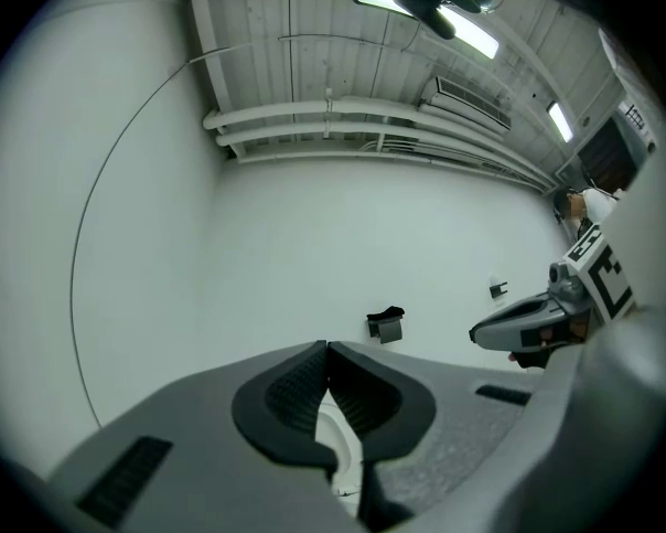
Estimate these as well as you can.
**For this image, determine the depth of the spot at pixel <335, 107>. Round it. Don't use digits.**
ninety-seven centimetres

**Looking at this photo, what's the depth of the spot at pixel <350, 204>? Round it. Don't use digits.**
one hundred twenty-six centimetres

**Where along the depth axis is the spot at pixel <291, 284>, counting from the camera? Round it. Don't use digits.**
one hundred centimetres

**Along the viewing direction, how far away is the spot at pixel <285, 220>? Round it. Don't use digits.**
one hundred sixteen centimetres

**Calculate the distance from the spot at pixel <459, 157> to the spot at pixel <217, 321>. Round it. Don't use digits.**
two hundred ninety-eight centimetres

**Tell me which of the spot at pixel <459, 157> and the spot at pixel <217, 321> sits nearer to the lens.**
the spot at pixel <217, 321>

**How far away does the spot at pixel <333, 266> sit from the point where this was shot? Round it. Don't use digits.**
one hundred six centimetres

**dist the spot at pixel <291, 284> to the spot at pixel <350, 204>? Round it. Don't use digits.**
seventy-six centimetres

